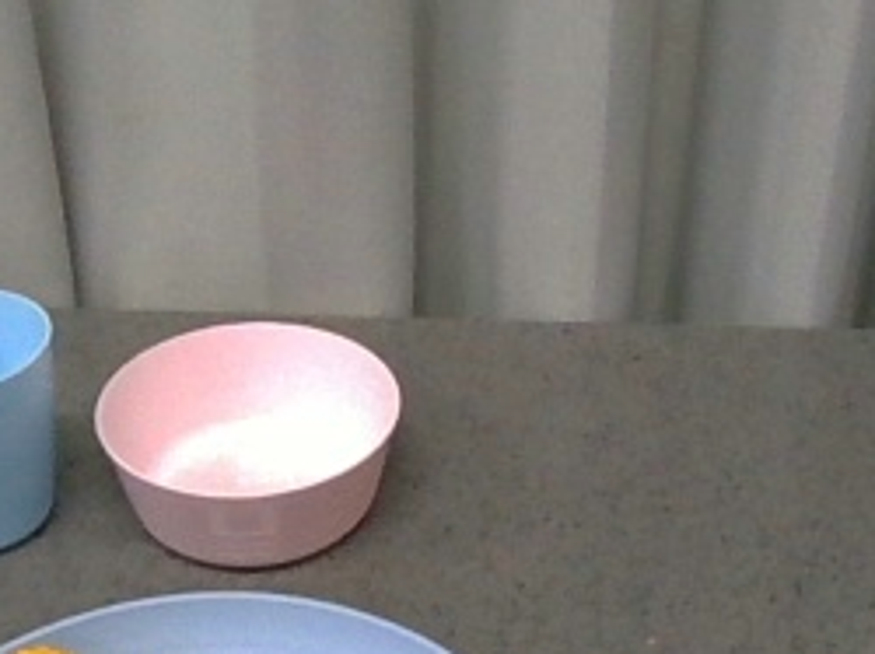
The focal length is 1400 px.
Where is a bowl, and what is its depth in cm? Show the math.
Location: (239, 431)
Edges: (103, 445), (386, 445)
Apparent size = 386 − 103 = 283 px
True size ≈ 11.2 cm
Depth = focal length × true size / apparent size = 1400 × 11.2 / 283 = 55.4 cm
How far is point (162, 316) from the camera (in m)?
0.70
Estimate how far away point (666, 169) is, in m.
0.69
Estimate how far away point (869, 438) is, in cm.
59.9
